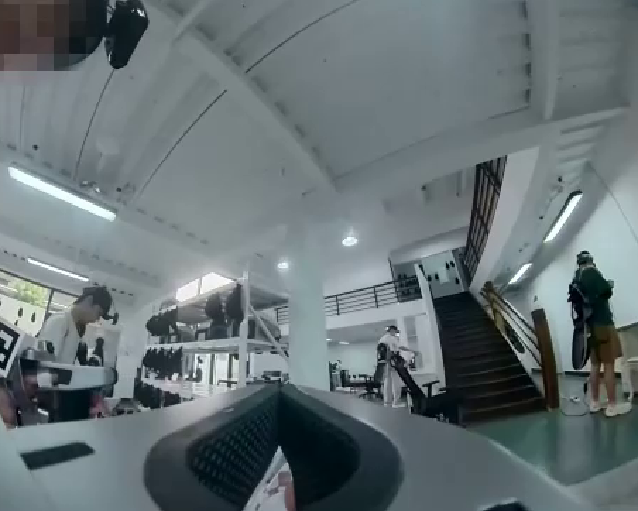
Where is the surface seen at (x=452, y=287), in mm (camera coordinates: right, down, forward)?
(3776, 798, 5606)

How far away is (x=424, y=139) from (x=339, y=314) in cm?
582.5

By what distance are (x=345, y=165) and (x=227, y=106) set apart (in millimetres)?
1079

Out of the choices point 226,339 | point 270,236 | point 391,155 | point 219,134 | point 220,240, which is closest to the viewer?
point 226,339

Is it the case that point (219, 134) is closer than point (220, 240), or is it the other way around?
point (219, 134)

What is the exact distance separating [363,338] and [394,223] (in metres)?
3.458

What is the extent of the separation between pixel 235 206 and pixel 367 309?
204.52 inches

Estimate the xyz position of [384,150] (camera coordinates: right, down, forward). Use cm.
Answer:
(57.7, -90.9, 178.0)

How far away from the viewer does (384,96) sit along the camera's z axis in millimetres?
1379

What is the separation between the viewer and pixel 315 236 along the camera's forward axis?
2.056 metres

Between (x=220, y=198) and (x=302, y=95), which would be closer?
(x=302, y=95)

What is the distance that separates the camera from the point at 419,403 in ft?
6.215

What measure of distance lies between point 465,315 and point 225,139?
5441 mm

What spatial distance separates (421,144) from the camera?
1.693 m

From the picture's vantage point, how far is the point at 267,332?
1.406m

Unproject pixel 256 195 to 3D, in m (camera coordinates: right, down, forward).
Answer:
(-0.626, -0.625, 2.092)

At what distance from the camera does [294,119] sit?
1480 millimetres

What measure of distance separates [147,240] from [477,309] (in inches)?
257.32

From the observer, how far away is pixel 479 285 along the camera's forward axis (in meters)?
4.489

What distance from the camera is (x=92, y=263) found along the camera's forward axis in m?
2.355

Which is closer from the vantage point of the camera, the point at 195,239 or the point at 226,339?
the point at 226,339

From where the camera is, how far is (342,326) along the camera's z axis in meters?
6.476

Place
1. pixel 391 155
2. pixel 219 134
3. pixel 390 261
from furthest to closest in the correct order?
1. pixel 390 261
2. pixel 391 155
3. pixel 219 134
